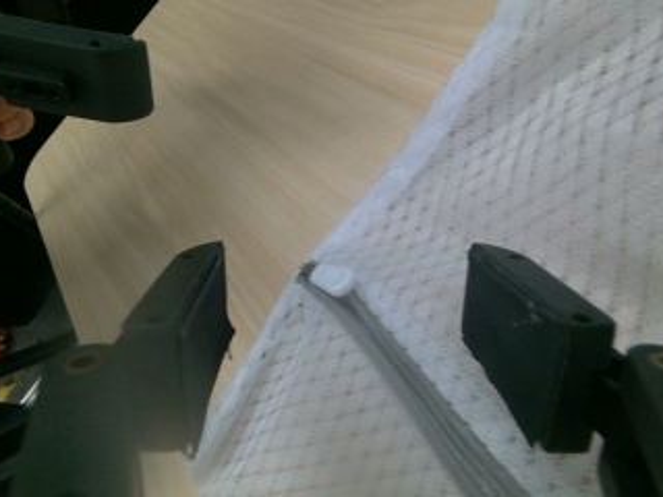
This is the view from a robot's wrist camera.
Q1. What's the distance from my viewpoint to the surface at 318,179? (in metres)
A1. It's roughly 0.193 metres from the lens.

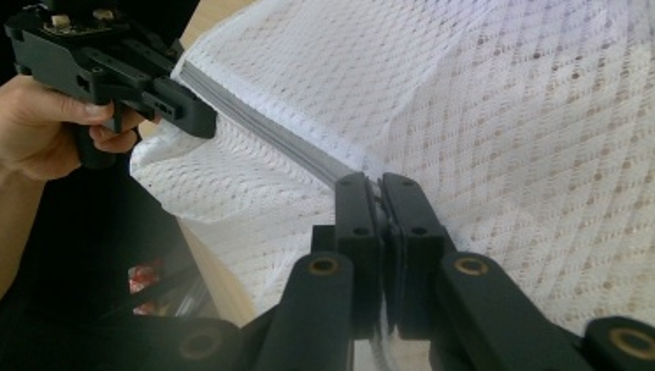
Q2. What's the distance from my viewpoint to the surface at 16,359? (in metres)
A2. It's roughly 0.400 metres from the lens.

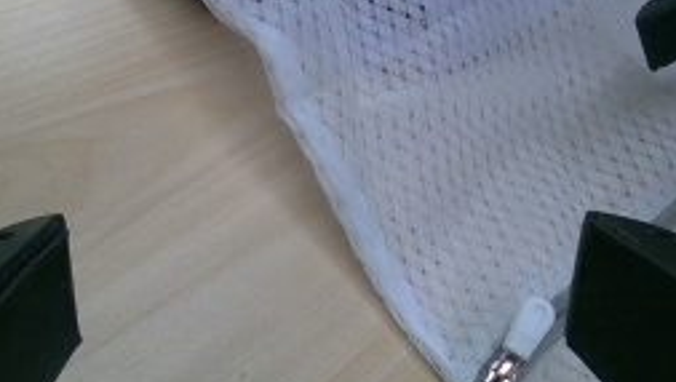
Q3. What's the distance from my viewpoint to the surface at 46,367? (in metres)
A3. It's roughly 0.083 metres from the lens.

